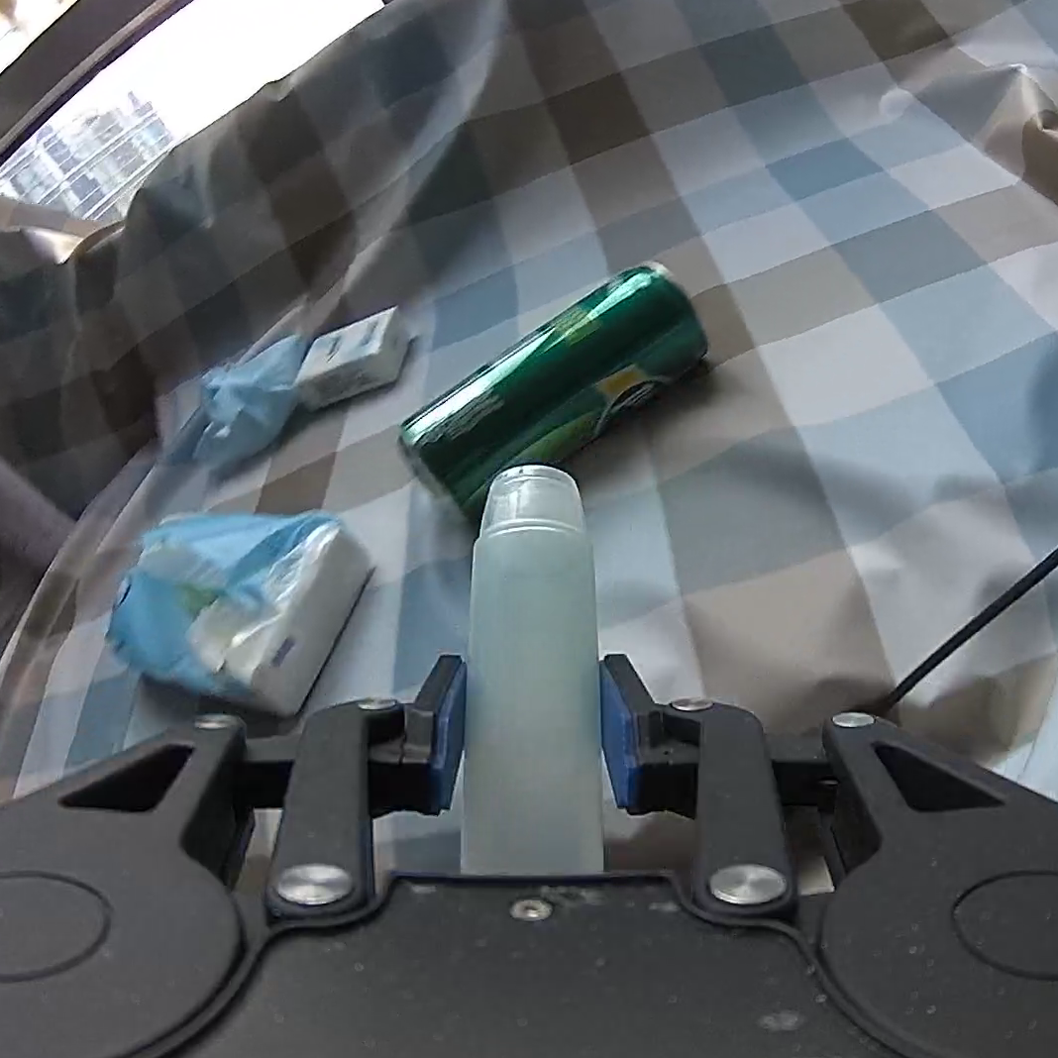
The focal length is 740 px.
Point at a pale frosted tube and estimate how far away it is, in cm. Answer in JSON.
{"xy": [532, 613], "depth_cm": 14.3}
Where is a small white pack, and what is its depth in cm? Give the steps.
Position in the image: (359, 356)
Edge pixels: (295, 385), (409, 339)
Size in pixels = √((409 − 295)² + (385 − 339)²) = 123 px
Physical size ≈ 8.2 cm
Depth = focal length × physical size ÷ size in pixels = 740 × 8.2 ÷ 123 = 49.3 cm
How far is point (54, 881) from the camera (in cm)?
5.3
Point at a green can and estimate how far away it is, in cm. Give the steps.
Position in the image: (567, 390)
Edge pixels: (432, 476), (689, 300)
Size in pixels = √((689 − 432)² + (476 − 300)²) = 311 px
Physical size ≈ 13.4 cm
Depth = focal length × physical size ÷ size in pixels = 740 × 13.4 ÷ 311 = 31.9 cm
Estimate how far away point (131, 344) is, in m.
0.60
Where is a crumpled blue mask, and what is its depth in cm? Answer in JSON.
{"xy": [245, 405], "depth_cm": 47.5}
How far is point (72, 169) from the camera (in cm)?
75.9
